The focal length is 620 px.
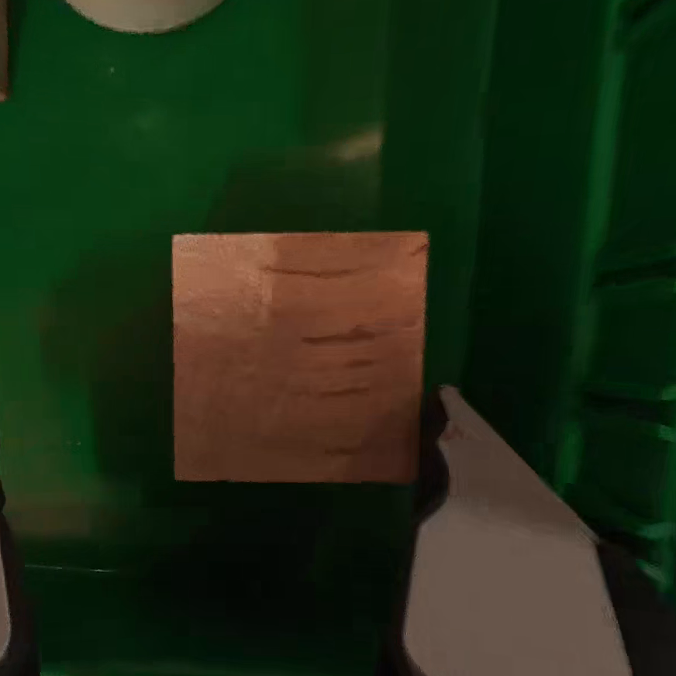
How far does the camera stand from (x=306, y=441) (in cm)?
12.2

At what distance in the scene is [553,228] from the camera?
0.497ft

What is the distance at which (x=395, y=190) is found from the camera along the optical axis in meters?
0.186

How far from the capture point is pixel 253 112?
0.180 meters

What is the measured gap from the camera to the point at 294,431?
12.1 centimetres

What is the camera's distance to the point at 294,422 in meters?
0.121

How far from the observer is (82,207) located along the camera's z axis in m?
0.172

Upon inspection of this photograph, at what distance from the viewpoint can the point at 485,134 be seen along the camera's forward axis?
188mm

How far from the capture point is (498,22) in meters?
0.187
